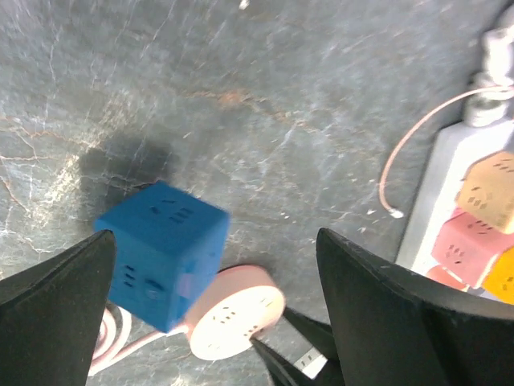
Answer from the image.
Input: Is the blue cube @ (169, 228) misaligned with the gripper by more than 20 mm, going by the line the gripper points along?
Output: Yes.
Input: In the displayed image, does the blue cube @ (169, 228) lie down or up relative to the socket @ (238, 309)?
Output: Up.
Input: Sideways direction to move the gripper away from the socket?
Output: Left.
